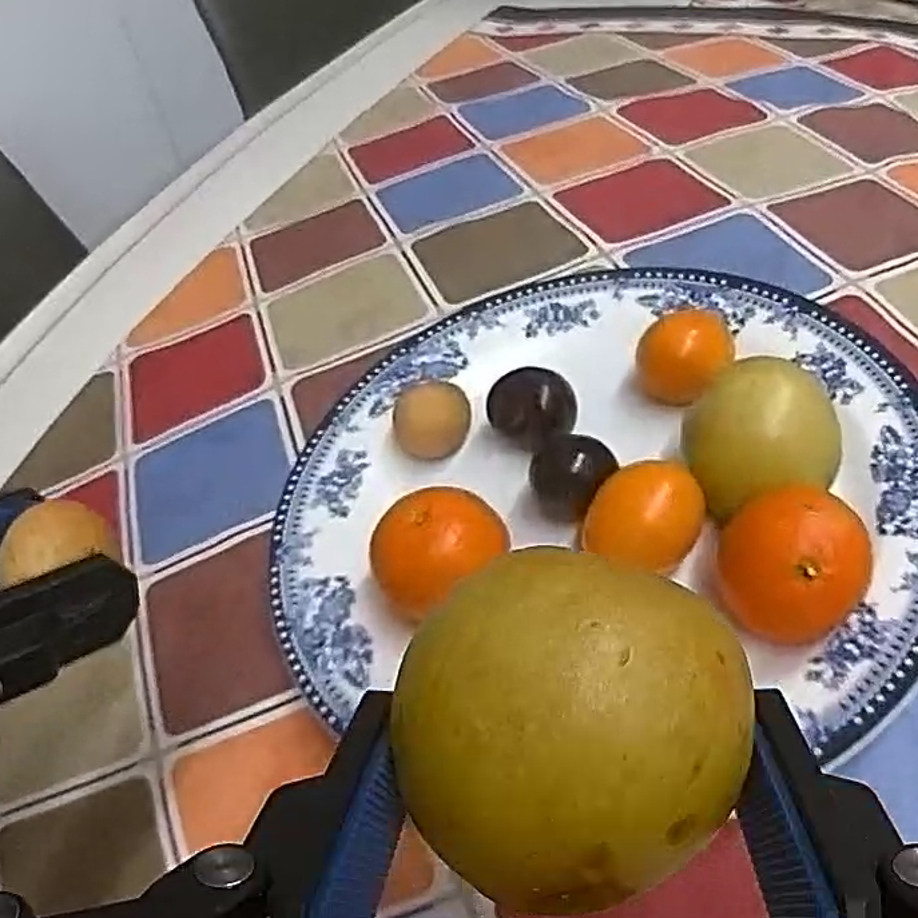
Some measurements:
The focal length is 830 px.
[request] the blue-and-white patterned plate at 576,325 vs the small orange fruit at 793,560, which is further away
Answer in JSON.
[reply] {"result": "blue-and-white patterned plate"}
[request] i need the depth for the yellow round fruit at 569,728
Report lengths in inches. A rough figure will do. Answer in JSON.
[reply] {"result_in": 4}
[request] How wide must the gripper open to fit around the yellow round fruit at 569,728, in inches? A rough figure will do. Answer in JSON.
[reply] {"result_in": 2}
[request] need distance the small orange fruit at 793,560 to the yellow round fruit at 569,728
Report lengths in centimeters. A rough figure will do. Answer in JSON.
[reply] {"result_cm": 12}
